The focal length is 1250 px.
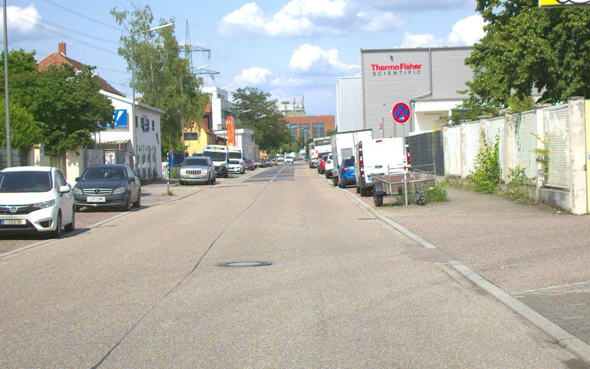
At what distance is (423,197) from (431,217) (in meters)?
6.29

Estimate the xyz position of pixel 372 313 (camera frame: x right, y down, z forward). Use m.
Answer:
(0.75, 1.25, 12.12)

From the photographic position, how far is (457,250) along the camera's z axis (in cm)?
1929

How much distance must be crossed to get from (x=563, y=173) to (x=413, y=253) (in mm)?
11906

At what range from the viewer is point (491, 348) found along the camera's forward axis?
32.8 ft

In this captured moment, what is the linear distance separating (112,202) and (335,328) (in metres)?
27.2

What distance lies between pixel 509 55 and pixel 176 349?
155 feet

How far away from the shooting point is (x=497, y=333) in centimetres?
1067

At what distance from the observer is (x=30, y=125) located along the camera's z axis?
41.4 m

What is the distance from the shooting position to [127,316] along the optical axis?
39.7ft

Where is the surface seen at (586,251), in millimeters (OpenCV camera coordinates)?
(4221, 957, 17981)

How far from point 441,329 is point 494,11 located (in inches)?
1915

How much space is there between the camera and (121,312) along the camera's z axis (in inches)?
498

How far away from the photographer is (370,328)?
1110 centimetres

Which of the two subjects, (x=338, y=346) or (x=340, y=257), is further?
(x=340, y=257)

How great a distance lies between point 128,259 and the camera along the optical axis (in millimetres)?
19183

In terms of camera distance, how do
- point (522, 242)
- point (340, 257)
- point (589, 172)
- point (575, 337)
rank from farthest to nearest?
point (589, 172) → point (522, 242) → point (340, 257) → point (575, 337)

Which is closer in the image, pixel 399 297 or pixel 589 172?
pixel 399 297

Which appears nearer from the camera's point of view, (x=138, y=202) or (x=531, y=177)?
(x=531, y=177)

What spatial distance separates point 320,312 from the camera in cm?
1220

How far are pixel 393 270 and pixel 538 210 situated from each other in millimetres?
13019

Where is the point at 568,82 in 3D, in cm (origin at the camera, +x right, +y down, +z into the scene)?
(1150, -426, 5241)

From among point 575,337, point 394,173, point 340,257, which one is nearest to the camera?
point 575,337
